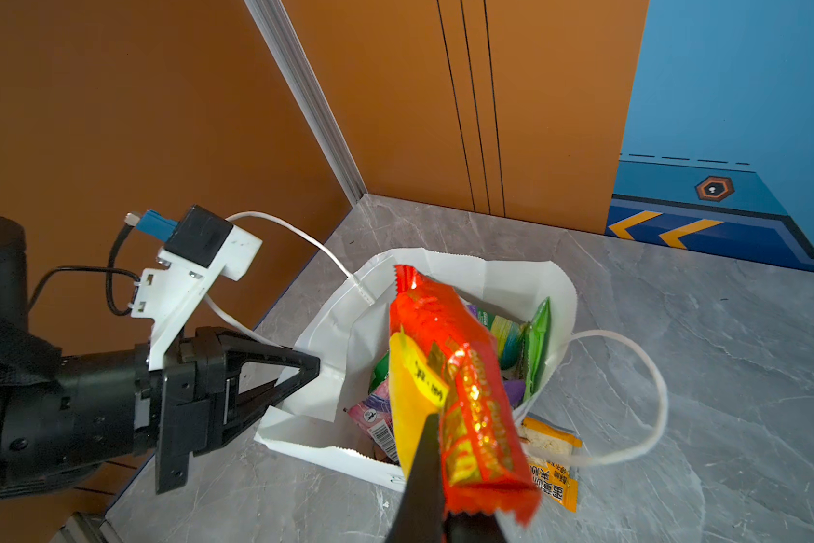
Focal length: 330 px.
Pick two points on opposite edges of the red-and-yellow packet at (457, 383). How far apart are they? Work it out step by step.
Physical size ~ 7.1 cm
Opposite edges: (424, 276), (497, 510)
Apparent size = sqrt((497 - 424)**2 + (510 - 276)**2) = 245 px
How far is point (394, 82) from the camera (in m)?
0.611
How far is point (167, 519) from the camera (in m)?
0.464
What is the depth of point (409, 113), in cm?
64.5
